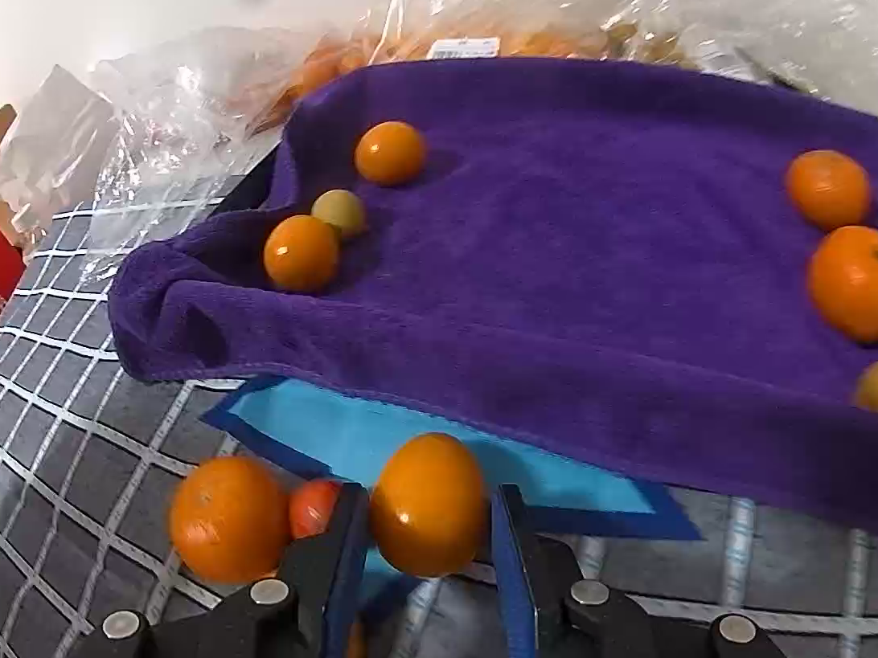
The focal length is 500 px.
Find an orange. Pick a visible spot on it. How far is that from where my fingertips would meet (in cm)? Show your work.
Where the fingertips would meet: pixel (432, 510), depth ≈ 12.9 cm
Orange: pixel (428, 504), depth ≈ 11.4 cm
Ahead = object depth - fingertip depth = 11.4 - 12.9 = -1.5 cm
Right of the fingertips ≈ -0.1 cm
Down from the fingertips ≈ -0.6 cm
Straight-line distance = √(ahead² + right² + down²) = √((-1.5)² + (-0.1)² + (-0.6)²) = 1.6 cm
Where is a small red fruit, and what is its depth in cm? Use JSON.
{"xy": [313, 506], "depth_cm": 13.1}
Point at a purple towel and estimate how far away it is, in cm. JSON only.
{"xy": [580, 277], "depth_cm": 17.6}
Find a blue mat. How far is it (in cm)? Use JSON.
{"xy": [339, 426], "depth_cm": 16.5}
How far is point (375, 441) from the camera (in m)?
0.159
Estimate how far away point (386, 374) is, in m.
0.151
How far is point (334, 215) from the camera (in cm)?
20.4
